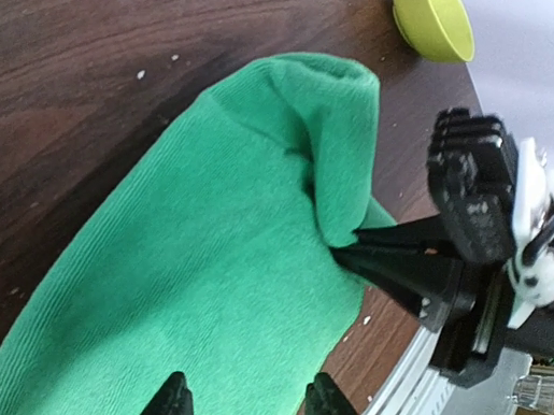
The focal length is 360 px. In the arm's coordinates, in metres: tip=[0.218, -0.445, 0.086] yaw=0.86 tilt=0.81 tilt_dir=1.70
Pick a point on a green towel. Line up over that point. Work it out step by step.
Green towel: pixel (201, 272)
Spot straight below the gripper: (162, 342)
Gap right in the picture ≈ 0.019 m
Gap up in the picture ≈ 0.031 m
Picture right, in the arm's axes = (cos(yaw), sin(yaw)) = (cos(0.86), sin(0.86)) = (0.652, 0.758)
Picture up, in the arm's axes = (-sin(yaw), cos(yaw)) = (-0.758, 0.652)
Move = gap right * picture right + gap up * picture up = 0.019 * (0.652, 0.758) + 0.031 * (-0.758, 0.652) = (-0.011, 0.035) m
New position = tip + move = (0.218, -0.445) + (-0.011, 0.035) = (0.207, -0.410) m
Distance to move = sqrt((-0.011)^2 + 0.035^2) = 0.037 m
Lined up before the move (within 0.02 m)? 0.037 >= 0.02, so no
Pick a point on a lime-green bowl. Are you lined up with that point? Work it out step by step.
Lime-green bowl: pixel (428, 11)
Spot straight below the gripper: (162, 342)
Gap right in the picture ≈ 0.201 m
Gap up in the picture ≈ 0.240 m
Picture right, in the arm's axes = (cos(yaw), sin(yaw)) = (cos(0.86), sin(0.86)) = (0.652, 0.758)
Picture up, in the arm's axes = (-sin(yaw), cos(yaw)) = (-0.758, 0.652)
Move = gap right * picture right + gap up * picture up = 0.201 * (0.652, 0.758) + 0.240 * (-0.758, 0.652) = (-0.051, 0.309) m
New position = tip + move = (0.218, -0.445) + (-0.051, 0.309) = (0.167, -0.136) m
Distance to move = sqrt((-0.051)^2 + 0.309^2) = 0.313 m
Lined up (within 0.02 m)? 0.313 >= 0.02, so no
